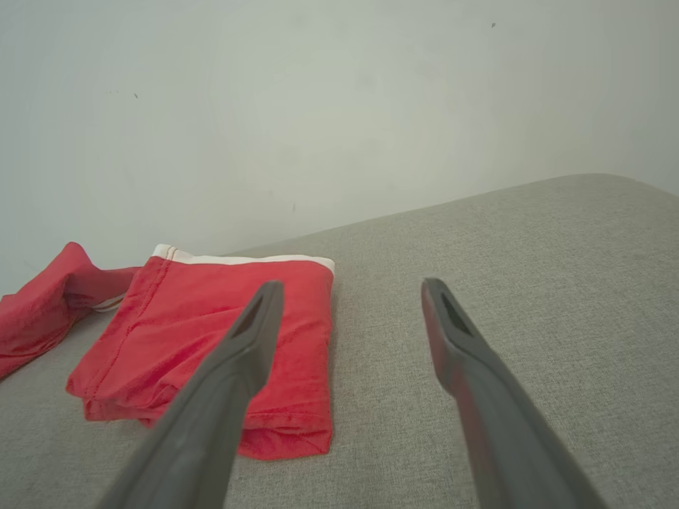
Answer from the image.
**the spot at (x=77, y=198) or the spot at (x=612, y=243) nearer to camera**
the spot at (x=612, y=243)

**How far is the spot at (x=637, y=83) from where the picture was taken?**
approximately 52.4 centimeters

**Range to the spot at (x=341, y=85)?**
approximately 56.7 centimeters

